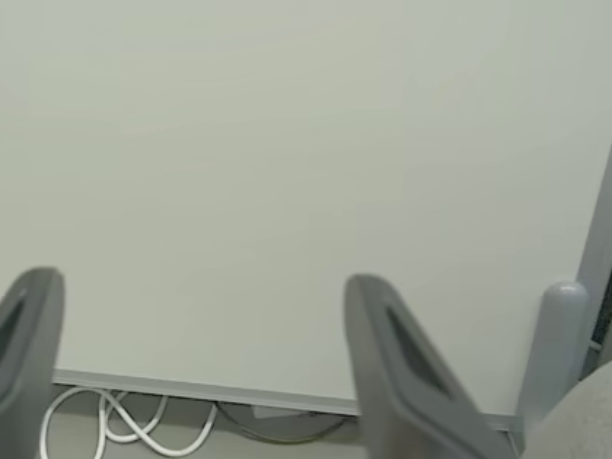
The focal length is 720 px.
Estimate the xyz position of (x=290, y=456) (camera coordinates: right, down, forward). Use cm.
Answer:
(-1.9, 25.6, 79.9)

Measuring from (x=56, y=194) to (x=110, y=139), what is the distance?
0.277 feet

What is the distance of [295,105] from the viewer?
2.098 feet

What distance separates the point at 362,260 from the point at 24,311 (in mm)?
615

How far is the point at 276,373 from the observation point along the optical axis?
762 mm

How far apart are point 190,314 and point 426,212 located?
259 millimetres

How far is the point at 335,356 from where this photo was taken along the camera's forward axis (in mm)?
747

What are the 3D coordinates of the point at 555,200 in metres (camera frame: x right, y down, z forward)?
(0.218, -0.025, 0.670)

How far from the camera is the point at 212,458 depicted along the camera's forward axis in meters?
0.78

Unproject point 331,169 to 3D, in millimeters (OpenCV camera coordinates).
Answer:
(20, -54, 663)

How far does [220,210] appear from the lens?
68.4 centimetres

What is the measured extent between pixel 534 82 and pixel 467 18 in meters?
0.08

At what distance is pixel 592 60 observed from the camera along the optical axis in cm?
61.7

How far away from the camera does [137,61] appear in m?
0.63

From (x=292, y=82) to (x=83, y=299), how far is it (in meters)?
0.32

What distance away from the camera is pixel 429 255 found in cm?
69.6

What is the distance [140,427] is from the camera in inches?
31.64
